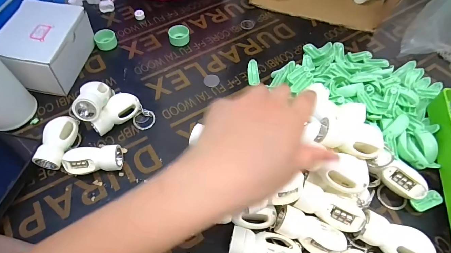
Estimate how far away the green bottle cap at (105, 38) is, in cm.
42.4
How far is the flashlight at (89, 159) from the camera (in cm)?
30.3
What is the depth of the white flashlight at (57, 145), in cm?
31.6
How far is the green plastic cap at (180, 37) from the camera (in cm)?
42.6
